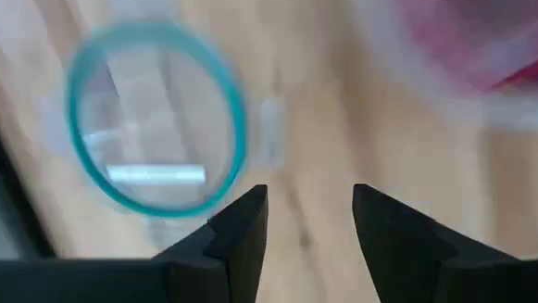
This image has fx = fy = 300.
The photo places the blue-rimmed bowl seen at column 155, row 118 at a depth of 26cm.
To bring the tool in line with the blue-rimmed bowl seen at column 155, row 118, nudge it left.
